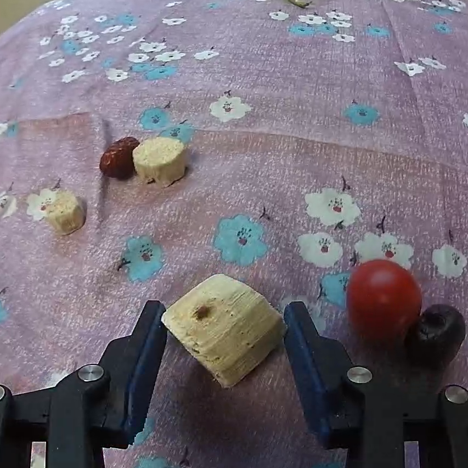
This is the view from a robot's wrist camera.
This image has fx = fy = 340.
With respect to the large pale cube-like chunk, the dark fruit at column 434, row 334 is positioned to the right in the frame.
In this photo, the way the large pale cube-like chunk must go, left or right, to reach the red date is left.
If the large pale cube-like chunk were picked up and set down at the red tomato at column 382, row 299, it would have traveled across the image to the right.
the depth move for the dark fruit at column 434, row 334 to reach the red date, relative to the camera, is farther
Vertical direction of the dark fruit at column 434, row 334 from the red date in the frame: down
The red tomato at column 382, row 299 is the target; the vertical direction the red date needs to travel in the image is down.
